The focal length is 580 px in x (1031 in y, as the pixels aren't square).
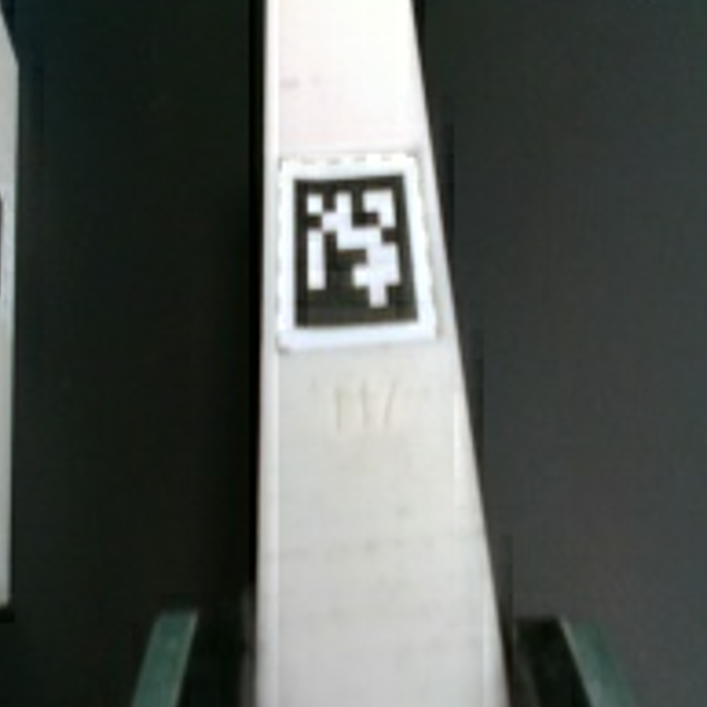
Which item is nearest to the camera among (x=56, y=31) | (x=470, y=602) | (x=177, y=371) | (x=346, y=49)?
(x=470, y=602)

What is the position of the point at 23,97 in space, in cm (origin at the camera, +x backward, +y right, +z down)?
(-16.1, -9.3, -4.1)

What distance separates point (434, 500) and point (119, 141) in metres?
0.12

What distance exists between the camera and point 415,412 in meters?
0.08

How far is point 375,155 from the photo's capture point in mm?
96

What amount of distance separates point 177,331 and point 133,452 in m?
0.02

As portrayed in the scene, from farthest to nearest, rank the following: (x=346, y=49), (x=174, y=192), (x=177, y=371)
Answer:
(x=174, y=192) > (x=177, y=371) > (x=346, y=49)

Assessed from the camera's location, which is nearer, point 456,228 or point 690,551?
point 690,551

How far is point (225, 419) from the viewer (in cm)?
12.1

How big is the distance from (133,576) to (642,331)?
0.11 m

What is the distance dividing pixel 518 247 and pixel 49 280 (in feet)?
0.36

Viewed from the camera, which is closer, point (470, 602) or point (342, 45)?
point (470, 602)

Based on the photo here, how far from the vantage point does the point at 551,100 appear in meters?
0.16

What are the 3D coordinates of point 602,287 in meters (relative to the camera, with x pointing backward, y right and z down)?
(-0.132, 0.056, -0.008)

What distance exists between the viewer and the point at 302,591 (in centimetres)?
7.2

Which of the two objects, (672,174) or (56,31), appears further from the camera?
(56,31)

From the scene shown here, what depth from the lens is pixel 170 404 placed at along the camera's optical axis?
122 mm

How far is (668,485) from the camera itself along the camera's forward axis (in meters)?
0.11

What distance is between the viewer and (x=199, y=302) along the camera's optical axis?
13.3cm

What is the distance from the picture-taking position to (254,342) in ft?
0.42

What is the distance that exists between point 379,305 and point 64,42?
0.427 feet

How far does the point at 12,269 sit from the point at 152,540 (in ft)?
0.19

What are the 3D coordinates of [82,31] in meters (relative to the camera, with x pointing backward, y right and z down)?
(-0.173, -0.081, -0.054)
